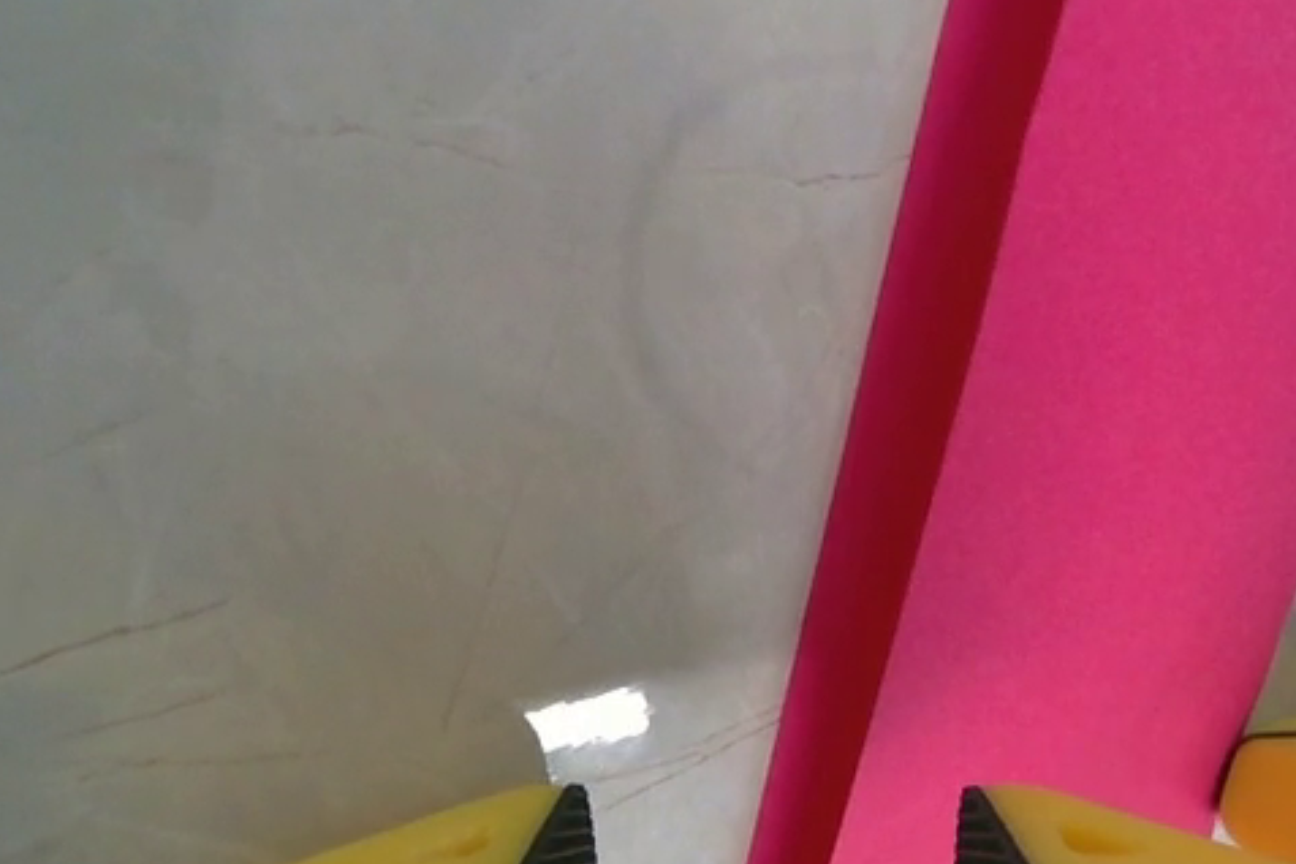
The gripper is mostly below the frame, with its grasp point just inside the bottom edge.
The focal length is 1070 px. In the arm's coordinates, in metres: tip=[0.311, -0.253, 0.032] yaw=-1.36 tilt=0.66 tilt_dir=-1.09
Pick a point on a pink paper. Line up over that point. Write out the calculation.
Pink paper: pixel (1272, 58)
Spot straight below the gripper: (689, 768)
Gap right in the image: about 0.078 m
Gap up in the image: about 0.066 m
Image right, in the arm's axes = (cos(yaw), sin(yaw)) = (cos(-1.36), sin(-1.36)) = (0.209, -0.978)
Image up, in the arm's axes = (-sin(yaw), cos(yaw)) = (0.978, 0.209)
Move = gap right * image right + gap up * image up = 0.078 * (0.209, -0.978) + 0.066 * (0.978, 0.209) = (0.081, -0.062) m
Goal = tip + move = (0.311, -0.253) + (0.081, -0.062) = (0.392, -0.315) m
Length of the move = sqrt(0.081^2 + (-0.062)^2) = 0.102 m
Lined up before the move (within 0.02 m)? 0.102 >= 0.02, so no
